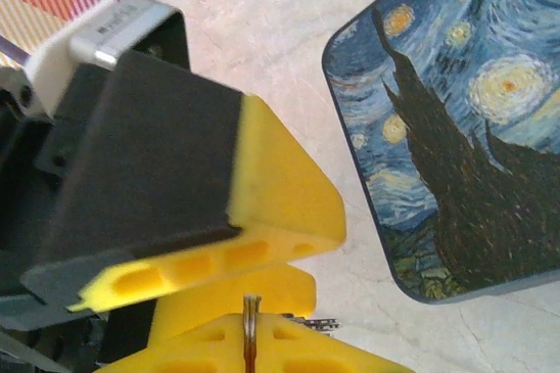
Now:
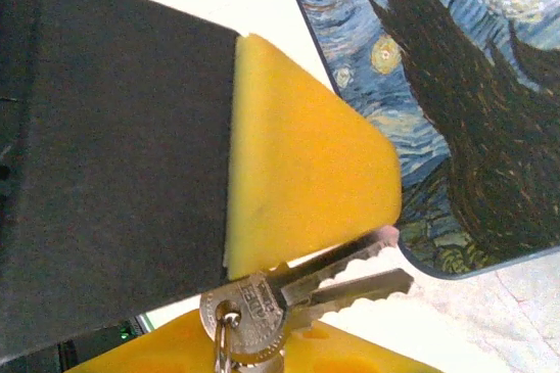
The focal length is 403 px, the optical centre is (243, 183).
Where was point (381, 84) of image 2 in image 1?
[389, 150]
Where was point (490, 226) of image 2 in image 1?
[463, 264]
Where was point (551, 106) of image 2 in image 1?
[510, 182]
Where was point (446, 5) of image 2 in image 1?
[442, 101]
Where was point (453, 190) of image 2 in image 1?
[438, 236]
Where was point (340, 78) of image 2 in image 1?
[356, 141]
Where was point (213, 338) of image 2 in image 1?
moved
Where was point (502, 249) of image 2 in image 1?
[471, 282]
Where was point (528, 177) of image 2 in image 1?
[493, 230]
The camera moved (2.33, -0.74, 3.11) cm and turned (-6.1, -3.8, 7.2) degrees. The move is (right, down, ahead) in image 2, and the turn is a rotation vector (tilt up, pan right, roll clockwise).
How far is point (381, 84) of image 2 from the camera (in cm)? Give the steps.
Same point in image 1: (389, 150)
Lens distortion: small
Corrected for the turn = (389, 150) rotated by (6.1, 3.8, -7.2) degrees = (414, 84)
Disparity in x = 414 - 381 = 33 px
Pixels from centre = 414 - 243 = 171 px
Depth = (focal length * move right - pixels from centre * move ahead) / disparity = (403 * 2.33 - 171 * 3.11) / 33 = (938.99 - 531.81) / 33 = 407.18 / 33 = 12.3 cm
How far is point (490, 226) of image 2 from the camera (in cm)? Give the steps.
Same point in image 1: (463, 264)
Lens distortion: small
Corrected for the turn = (463, 264) rotated by (6.1, 3.8, -7.2) degrees = (502, 192)
Disparity in y = 192 - 226 = -34 px
Pixels from centre = 192 - 183 = 9 px
Depth = (focal length * move down - pixels from centre * move ahead) / disparity = (403 * (-0.74) - 9 * 3.11) / (-34) = (-298.22 - 27.99) / (-34) = -326.21 / (-34) = 9.6 cm
